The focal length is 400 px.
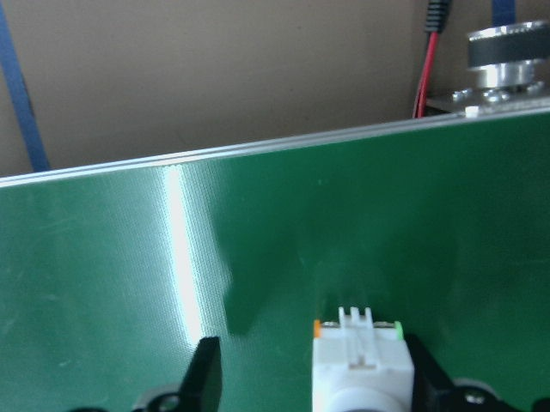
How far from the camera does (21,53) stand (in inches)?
8.40

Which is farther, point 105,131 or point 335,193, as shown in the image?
point 105,131

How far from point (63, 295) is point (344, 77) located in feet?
0.537

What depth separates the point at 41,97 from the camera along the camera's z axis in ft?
0.719

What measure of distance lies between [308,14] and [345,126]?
5.7 centimetres

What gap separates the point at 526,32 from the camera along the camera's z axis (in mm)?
145

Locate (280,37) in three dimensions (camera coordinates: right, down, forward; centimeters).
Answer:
(0.1, -8.4, 19.7)

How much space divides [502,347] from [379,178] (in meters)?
0.081

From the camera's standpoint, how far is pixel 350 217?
145 mm

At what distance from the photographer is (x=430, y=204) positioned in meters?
0.140

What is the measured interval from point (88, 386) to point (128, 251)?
2.76 inches

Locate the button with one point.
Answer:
(362, 360)

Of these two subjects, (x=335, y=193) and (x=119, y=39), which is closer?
(x=335, y=193)

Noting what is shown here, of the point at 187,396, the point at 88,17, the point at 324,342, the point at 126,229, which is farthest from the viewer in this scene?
the point at 88,17

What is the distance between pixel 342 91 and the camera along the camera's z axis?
201mm

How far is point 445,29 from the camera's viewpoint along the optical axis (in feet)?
0.613

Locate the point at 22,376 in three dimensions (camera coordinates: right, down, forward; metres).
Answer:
(-0.116, 0.078, 0.180)

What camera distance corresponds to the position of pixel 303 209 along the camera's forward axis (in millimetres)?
146
